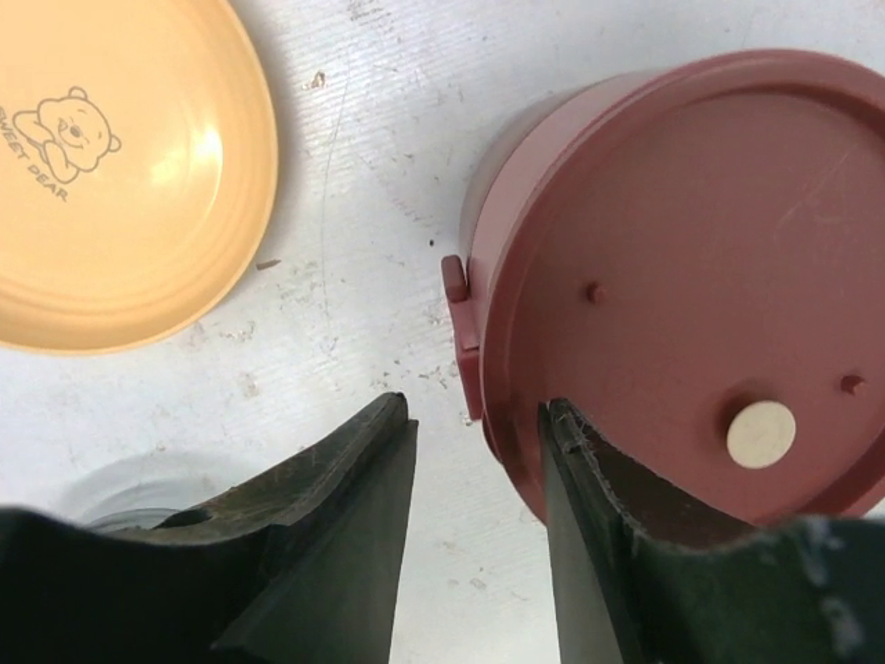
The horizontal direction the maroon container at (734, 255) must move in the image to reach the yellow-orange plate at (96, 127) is left.
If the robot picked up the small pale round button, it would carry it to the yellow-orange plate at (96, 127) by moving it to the left in the frame.
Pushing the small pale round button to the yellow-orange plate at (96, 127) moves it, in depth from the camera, farther
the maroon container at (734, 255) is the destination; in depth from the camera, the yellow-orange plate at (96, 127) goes closer
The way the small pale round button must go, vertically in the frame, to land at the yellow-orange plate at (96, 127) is up.
